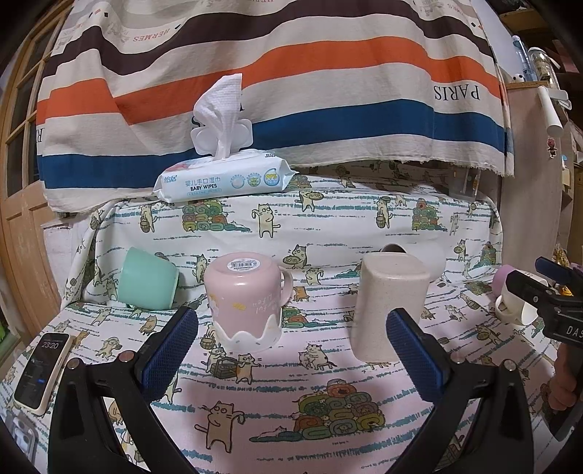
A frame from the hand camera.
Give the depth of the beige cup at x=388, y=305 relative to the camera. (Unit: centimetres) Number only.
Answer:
18.1
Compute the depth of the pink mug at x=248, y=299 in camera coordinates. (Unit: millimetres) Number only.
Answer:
203
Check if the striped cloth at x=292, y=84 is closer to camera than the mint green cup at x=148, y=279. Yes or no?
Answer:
No
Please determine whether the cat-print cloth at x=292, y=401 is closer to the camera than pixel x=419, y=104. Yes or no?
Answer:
Yes
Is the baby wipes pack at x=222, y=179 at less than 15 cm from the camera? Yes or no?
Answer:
No
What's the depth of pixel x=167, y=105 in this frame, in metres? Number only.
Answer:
0.289
